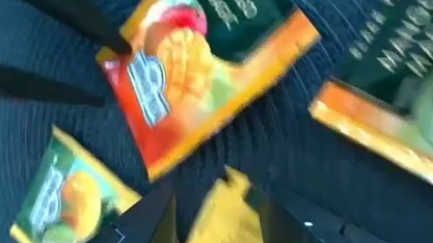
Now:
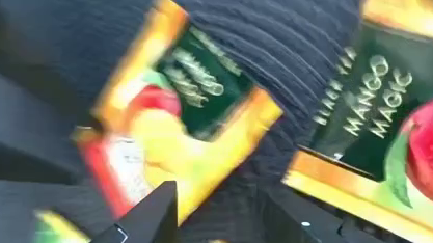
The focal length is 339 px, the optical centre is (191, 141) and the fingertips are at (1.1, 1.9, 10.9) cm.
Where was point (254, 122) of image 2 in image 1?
[289, 46]
